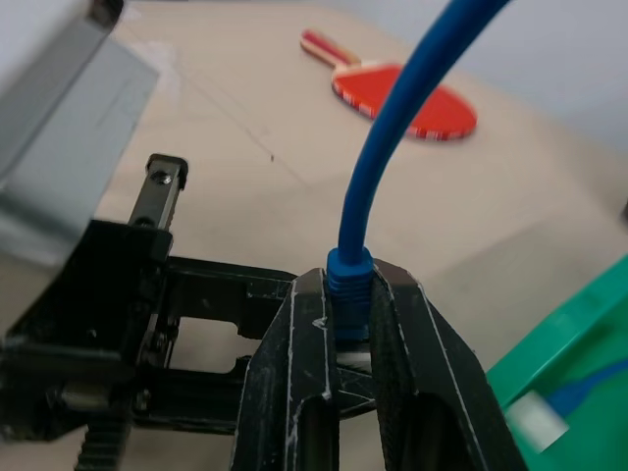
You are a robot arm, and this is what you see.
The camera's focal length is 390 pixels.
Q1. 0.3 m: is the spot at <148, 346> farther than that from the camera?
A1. No.

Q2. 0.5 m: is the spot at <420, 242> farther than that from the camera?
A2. No.

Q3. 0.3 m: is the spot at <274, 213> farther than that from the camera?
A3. No.

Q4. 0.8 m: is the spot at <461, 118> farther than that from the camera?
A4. No.

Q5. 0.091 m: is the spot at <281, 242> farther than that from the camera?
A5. Yes.

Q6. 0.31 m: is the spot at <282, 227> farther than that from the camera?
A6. No.

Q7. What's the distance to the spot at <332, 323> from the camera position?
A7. Around 0.070 m.

